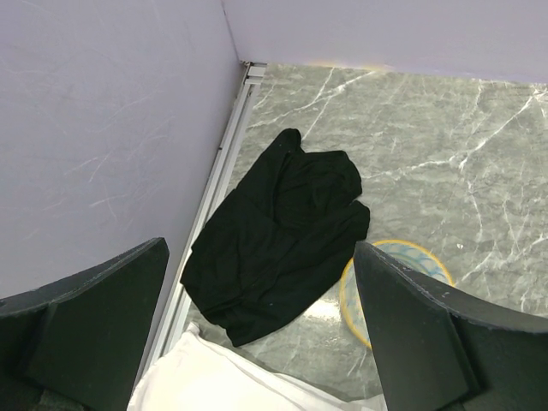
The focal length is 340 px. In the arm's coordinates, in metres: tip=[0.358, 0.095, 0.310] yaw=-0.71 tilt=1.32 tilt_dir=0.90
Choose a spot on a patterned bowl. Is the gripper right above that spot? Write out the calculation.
Patterned bowl: at (408, 253)
Where the gripper would land: (302, 322)
Gap right in the image ≈ 0.135 m
Gap up in the image ≈ 0.081 m
Image right, in the arm's axes = (cos(yaw), sin(yaw)) = (cos(-0.71), sin(-0.71)) = (0.758, -0.652)
Image up, in the arm's axes = (-sin(yaw), cos(yaw)) = (0.652, 0.758)
Move = gap right × image right + gap up × image up = 0.135 × (0.758, -0.652) + 0.081 × (0.652, 0.758) = (0.155, -0.027) m
New position = tip + move = (0.358, 0.095) + (0.155, -0.027) = (0.513, 0.068) m
Distance to move = √(0.155² + (-0.027)²) = 0.157 m
Lined up (within 0.02 m)? 0.157 ≥ 0.02, so no
